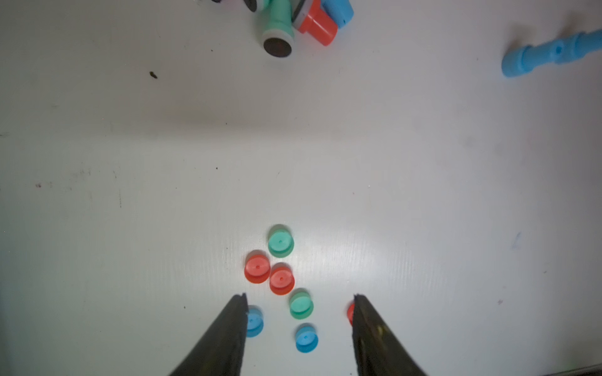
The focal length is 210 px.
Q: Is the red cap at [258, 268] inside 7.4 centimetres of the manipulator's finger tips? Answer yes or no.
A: No.
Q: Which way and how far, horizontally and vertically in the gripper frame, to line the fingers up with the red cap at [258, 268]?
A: Left by 4.3 centimetres; down by 7.8 centimetres.
